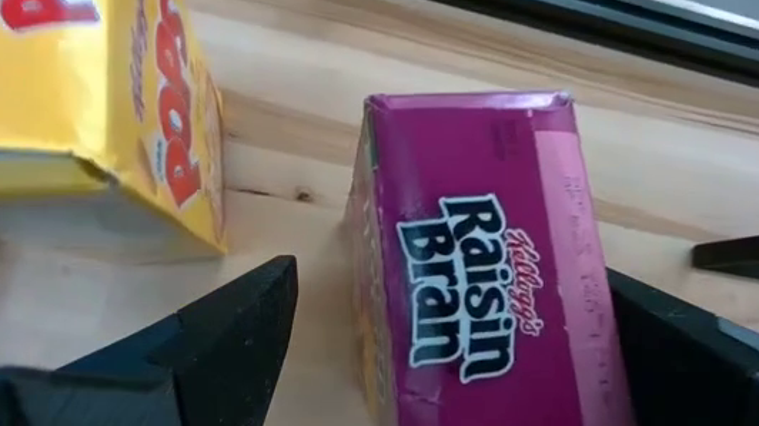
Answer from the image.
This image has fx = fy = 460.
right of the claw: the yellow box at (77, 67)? no
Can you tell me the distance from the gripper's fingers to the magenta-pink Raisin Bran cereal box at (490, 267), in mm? 35 mm
